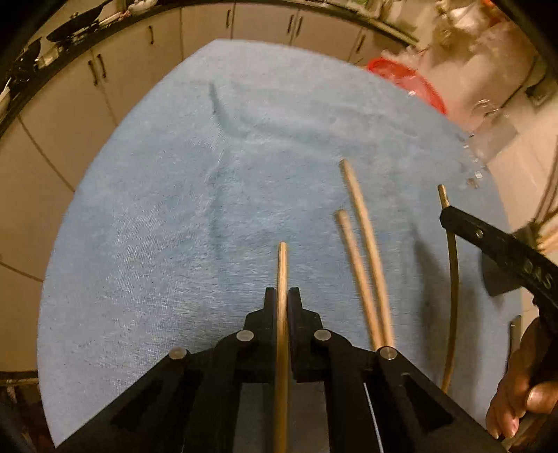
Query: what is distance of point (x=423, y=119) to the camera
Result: The z-distance from the camera to point (x=423, y=119) is 10.7in.
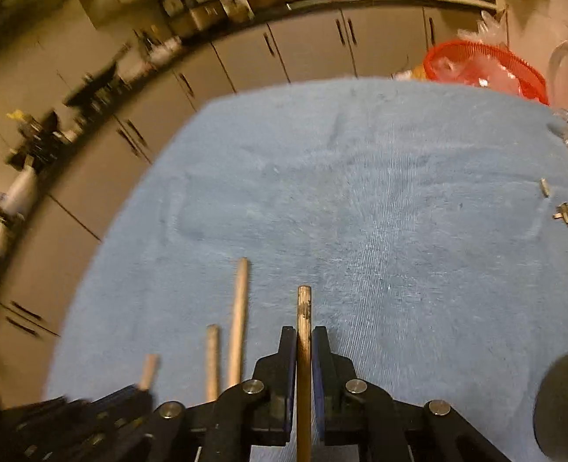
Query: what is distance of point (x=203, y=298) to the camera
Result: The z-distance from the camera to point (x=203, y=298) is 7.7in.
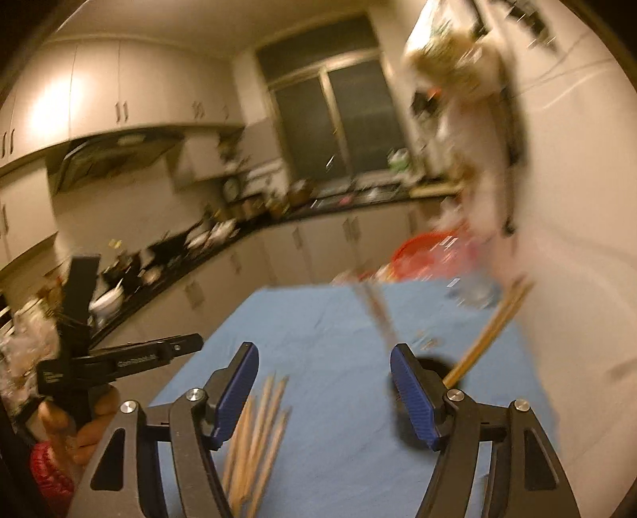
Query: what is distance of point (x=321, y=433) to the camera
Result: The z-distance from the camera to point (x=321, y=433) is 11.4in.
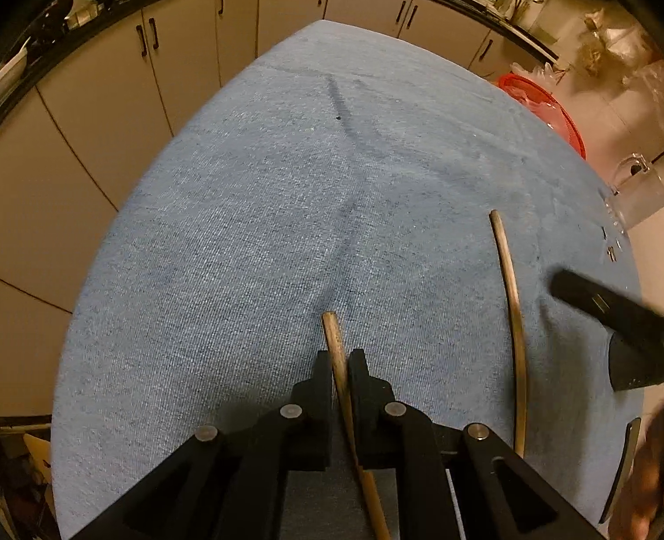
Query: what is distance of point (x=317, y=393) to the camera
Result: The z-distance from the camera to point (x=317, y=393) is 3.3in.
